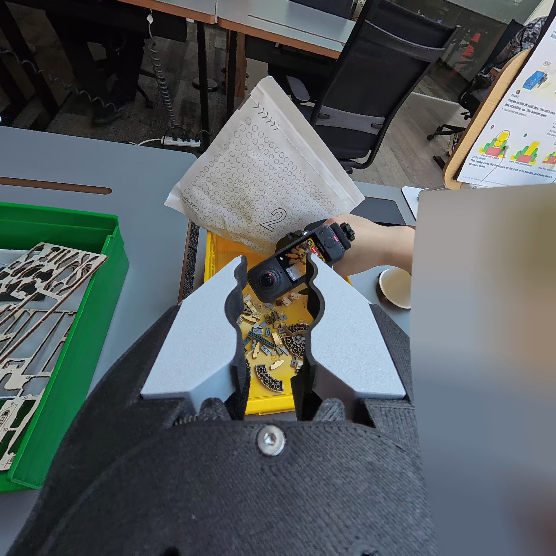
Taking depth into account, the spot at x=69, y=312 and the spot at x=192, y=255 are 195 millimeters apart.
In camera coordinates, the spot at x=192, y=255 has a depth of 437 millimeters.
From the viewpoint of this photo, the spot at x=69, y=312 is 328 millimeters away.
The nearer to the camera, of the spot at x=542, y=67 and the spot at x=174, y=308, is the spot at x=174, y=308.
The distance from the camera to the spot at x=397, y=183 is 2166 millimeters.
